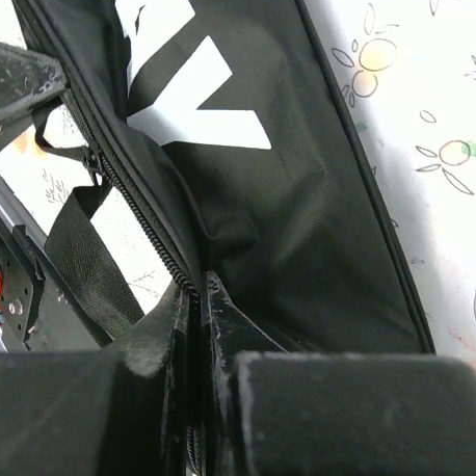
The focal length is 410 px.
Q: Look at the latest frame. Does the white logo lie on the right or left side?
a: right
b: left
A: b
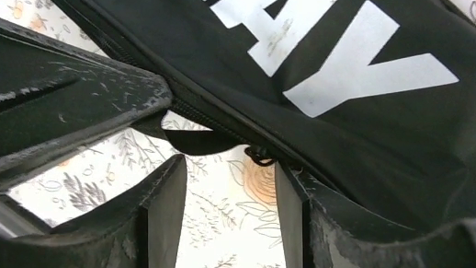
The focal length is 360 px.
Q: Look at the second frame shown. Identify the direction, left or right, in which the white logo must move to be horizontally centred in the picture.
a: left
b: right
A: a
